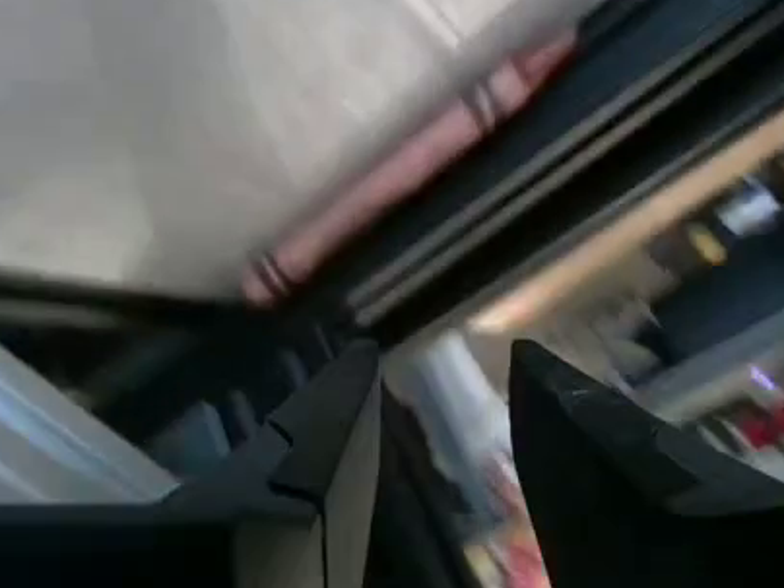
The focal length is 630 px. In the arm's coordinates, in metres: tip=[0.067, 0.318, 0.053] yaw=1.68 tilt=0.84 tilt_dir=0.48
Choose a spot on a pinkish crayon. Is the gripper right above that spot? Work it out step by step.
Pinkish crayon: pixel (412, 156)
Spot straight below the gripper: (356, 151)
Error right in the image ≈ 0.011 m
Error up in the image ≈ -0.006 m
Image right, in the arm's axes = (cos(yaw), sin(yaw)) = (cos(1.68), sin(1.68)) = (-0.109, 0.994)
Image up, in the arm's axes = (-sin(yaw), cos(yaw)) = (-0.994, -0.109)
Move = error right × image right + error up × image up = 0.011 × (-0.109, 0.994) + (-0.006) × (-0.994, -0.109) = (0.005, 0.012) m
New position = tip + move = (0.067, 0.318) + (0.005, 0.012) = (0.072, 0.330) m
Distance to move = √(0.005² + 0.012²) = 0.013 m
Lined up (within 0.02 m)? 0.013 < 0.02, so yes
